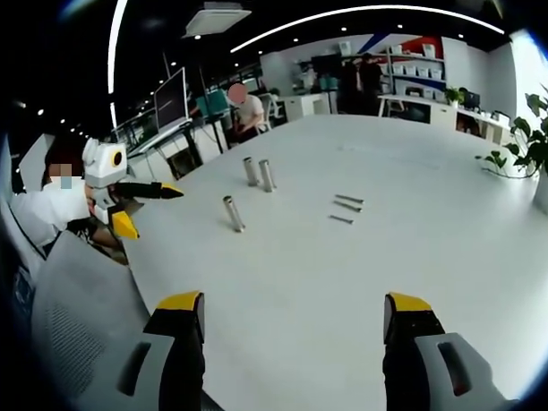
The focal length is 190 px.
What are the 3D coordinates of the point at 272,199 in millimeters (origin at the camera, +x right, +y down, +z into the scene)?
(-2, -12, 363)

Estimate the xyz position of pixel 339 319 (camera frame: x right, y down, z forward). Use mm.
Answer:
(64, 112, 155)

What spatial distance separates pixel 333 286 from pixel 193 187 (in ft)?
1.498

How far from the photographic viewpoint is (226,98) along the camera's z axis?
167.4cm

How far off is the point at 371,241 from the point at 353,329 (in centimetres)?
12.3

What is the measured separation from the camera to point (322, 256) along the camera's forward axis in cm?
22.7

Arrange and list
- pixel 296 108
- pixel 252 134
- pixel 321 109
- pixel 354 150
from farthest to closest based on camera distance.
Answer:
pixel 321 109, pixel 296 108, pixel 252 134, pixel 354 150

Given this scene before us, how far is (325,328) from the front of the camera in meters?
0.152

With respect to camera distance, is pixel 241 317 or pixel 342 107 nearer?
pixel 241 317

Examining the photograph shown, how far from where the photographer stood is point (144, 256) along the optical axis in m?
0.302

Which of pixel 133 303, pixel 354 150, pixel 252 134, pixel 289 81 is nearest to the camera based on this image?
pixel 133 303

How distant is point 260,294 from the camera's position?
0.664 ft

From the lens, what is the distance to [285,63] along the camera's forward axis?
14.346ft

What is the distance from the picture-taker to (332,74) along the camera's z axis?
3.118 metres

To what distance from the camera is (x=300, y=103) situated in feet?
10.100

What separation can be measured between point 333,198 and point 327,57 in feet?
13.578

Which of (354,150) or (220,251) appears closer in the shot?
(220,251)

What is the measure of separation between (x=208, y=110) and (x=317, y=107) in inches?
100.93

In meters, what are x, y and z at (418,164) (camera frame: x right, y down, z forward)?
(0.351, -0.106, 0.361)

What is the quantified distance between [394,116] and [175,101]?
155.75 inches

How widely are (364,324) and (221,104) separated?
202.0 cm

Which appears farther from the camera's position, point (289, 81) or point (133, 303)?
point (289, 81)

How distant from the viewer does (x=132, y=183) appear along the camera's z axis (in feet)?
0.859
